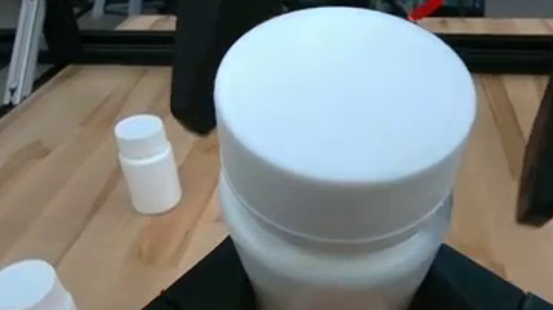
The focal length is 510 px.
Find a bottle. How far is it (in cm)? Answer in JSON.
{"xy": [147, 161], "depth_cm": 37.3}
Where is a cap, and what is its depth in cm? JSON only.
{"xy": [347, 96], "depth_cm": 6.5}
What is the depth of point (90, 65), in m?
0.651
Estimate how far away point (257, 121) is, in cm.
6.3
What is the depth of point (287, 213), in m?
0.064
